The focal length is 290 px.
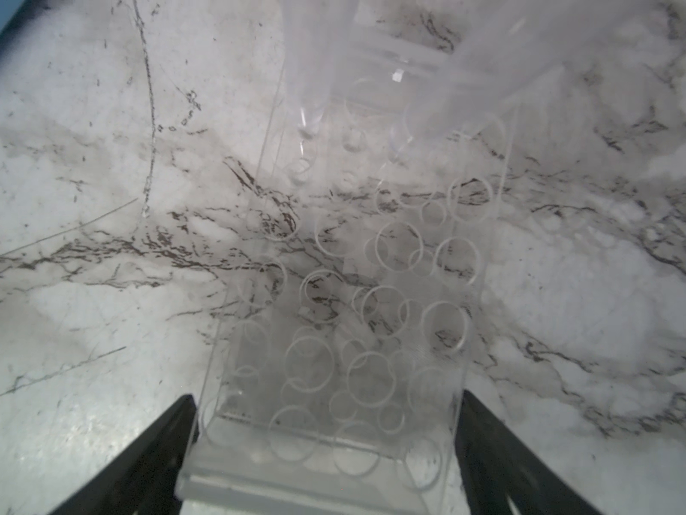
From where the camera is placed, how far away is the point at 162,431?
0.074m

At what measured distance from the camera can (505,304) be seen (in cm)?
12.8

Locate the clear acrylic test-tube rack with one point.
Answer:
(385, 286)

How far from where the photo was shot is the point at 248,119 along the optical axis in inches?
4.50

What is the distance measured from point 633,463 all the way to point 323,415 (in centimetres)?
13.5

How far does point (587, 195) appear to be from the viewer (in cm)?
13.5

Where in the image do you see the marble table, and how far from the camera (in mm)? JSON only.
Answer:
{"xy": [55, 187], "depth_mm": 103}

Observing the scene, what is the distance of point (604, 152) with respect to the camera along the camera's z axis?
0.448 ft

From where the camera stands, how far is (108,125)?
0.348 feet

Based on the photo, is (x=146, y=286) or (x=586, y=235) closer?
(x=146, y=286)

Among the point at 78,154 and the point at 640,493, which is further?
the point at 640,493

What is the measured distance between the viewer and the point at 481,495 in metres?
0.085

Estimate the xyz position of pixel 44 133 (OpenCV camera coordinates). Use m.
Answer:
(-0.118, -0.046, 0.103)

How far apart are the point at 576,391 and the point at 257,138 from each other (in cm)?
16.8

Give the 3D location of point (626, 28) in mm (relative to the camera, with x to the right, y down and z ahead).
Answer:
(130, -99, 139)

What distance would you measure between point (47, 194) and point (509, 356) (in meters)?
0.197

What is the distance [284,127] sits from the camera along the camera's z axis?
11.6 cm

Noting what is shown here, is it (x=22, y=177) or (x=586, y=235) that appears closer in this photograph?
(x=22, y=177)

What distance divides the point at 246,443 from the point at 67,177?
0.120m
